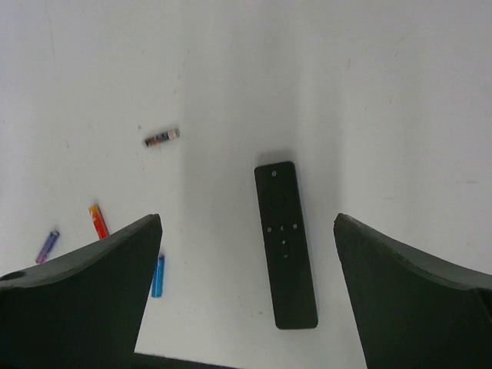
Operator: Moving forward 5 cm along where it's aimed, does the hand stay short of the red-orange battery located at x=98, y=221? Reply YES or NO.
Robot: YES
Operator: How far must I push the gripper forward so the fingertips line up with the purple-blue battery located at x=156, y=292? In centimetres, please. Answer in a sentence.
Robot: The gripper's remaining advance to be level with the purple-blue battery located at x=156, y=292 is 2.9 cm.
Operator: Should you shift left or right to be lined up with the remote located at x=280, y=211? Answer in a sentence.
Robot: Compared with the jaws, the remote located at x=280, y=211 is off to the right.
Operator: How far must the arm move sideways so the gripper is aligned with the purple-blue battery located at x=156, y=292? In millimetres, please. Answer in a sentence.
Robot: The side-to-side move that centers the gripper on the purple-blue battery located at x=156, y=292 is 96 mm left.
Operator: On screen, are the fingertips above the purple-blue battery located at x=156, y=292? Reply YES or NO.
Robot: YES.
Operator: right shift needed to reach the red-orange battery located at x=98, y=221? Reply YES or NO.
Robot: NO
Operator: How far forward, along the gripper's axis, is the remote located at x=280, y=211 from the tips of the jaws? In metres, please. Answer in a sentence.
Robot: Only counting the approach direction, the remote located at x=280, y=211 is forward of the fingertip plane by 0.072 m.
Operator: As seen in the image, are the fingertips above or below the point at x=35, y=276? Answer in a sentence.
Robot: In the image, the fingertips are above the point at x=35, y=276.
